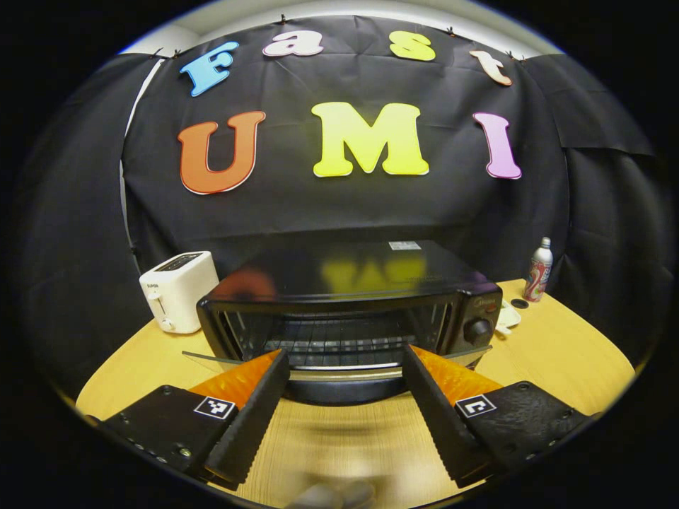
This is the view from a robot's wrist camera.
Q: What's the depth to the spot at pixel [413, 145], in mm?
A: Roughly 567 mm.
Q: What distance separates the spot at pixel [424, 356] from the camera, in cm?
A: Depth: 12.2 cm.
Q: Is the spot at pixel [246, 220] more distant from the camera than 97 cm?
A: no
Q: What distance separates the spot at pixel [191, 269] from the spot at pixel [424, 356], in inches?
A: That's roughly 18.6 in.
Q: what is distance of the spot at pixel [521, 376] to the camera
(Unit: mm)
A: Looks like 216 mm.
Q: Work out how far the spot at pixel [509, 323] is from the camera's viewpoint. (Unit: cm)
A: 33.5 cm, roughly.
